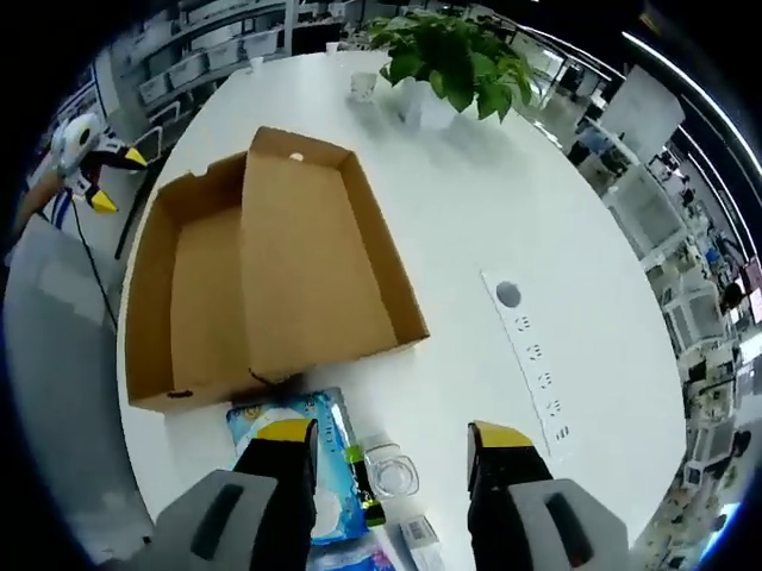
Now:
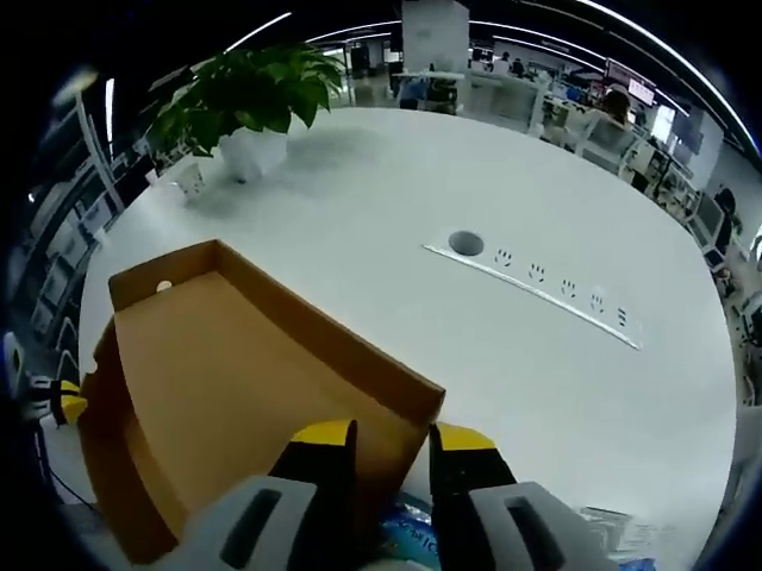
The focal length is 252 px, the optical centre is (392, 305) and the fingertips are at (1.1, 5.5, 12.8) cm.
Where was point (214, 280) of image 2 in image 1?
[335, 178]
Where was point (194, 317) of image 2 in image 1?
[308, 196]
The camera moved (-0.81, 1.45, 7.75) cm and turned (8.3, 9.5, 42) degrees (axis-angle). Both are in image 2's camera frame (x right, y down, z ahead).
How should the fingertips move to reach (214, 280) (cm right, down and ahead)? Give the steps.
Same point in image 1: (335, 178)
Lens distortion: too large to triangulate
Estimated depth ≈ 24.1 cm
Right of the camera ≈ -20.9 cm
Down from the camera ≈ -3.0 cm
From the fingertips = (right, down, depth) - fingertips = (-20.9, -3.0, 24.1) - (1.1, 5.5, 12.8) = (-22.0, -8.5, 11.3) cm
If I closed now, would that point be between the fingertips? no
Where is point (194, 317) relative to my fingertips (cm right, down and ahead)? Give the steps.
Same point in image 1: (308, 196)
Lens distortion: too large to triangulate
Estimated depth ≈ 19.1 cm
Right of the camera ≈ -19.5 cm
Down from the camera ≈ 1.1 cm
From the fingertips = (right, down, depth) - fingertips = (-19.5, 1.1, 19.1) - (1.1, 5.5, 12.8) = (-20.6, -4.4, 6.3) cm
If I closed now, would that point be between the fingertips? no
